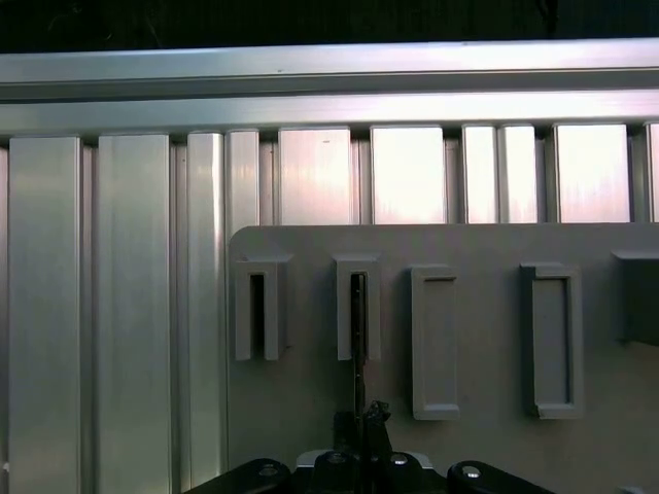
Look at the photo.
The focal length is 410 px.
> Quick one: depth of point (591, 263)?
16.6 cm
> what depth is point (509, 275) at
16.6 cm
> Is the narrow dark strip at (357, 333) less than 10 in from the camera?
yes
